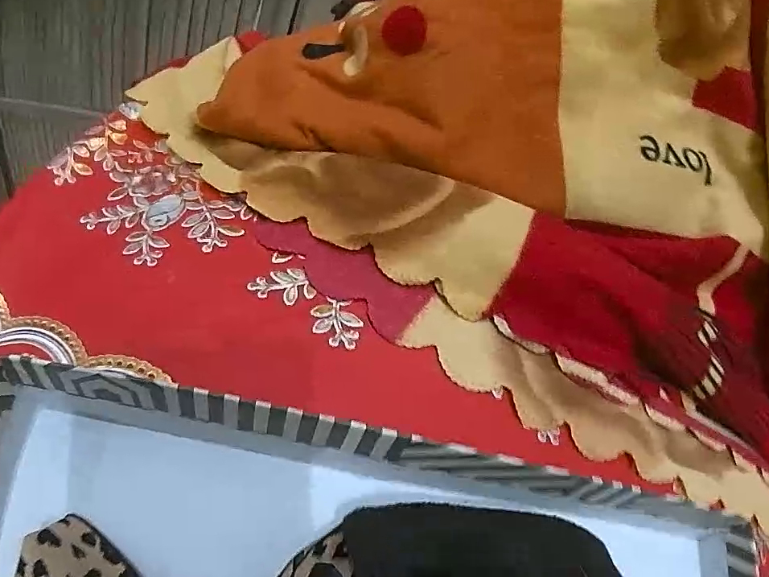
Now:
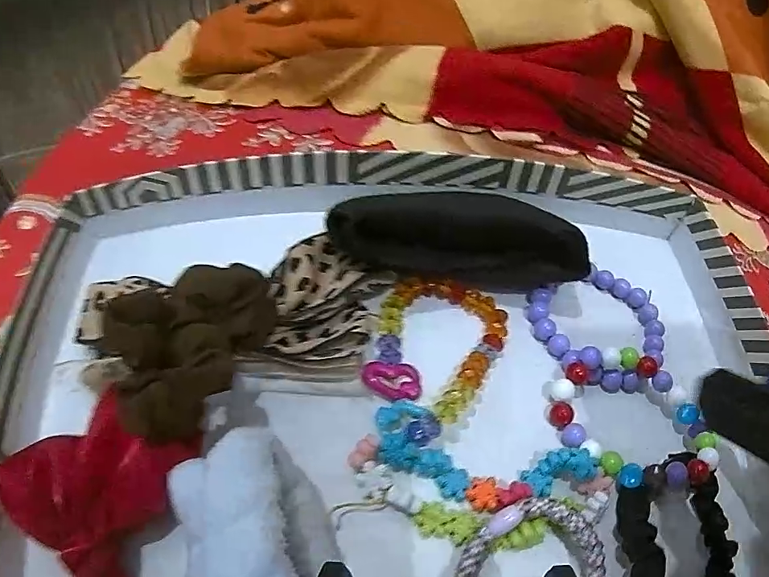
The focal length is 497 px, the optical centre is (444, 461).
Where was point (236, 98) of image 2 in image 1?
[253, 194]
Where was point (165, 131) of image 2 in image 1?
[152, 215]
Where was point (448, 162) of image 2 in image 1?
[517, 469]
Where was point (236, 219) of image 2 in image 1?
[223, 448]
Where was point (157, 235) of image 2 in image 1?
[113, 431]
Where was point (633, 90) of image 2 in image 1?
[711, 312]
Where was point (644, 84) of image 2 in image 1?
[724, 307]
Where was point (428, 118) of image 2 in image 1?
[487, 316]
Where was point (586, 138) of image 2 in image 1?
[651, 382]
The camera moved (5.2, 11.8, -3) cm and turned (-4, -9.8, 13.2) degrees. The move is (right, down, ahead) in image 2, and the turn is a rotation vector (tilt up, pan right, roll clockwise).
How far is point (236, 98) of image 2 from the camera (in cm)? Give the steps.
Same point in image 1: (253, 194)
Lens distortion: too large to triangulate
Estimated depth ≈ 24.8 cm
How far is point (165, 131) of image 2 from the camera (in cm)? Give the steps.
Same point in image 1: (152, 215)
Lens distortion: too large to triangulate
Estimated depth ≈ 23.7 cm
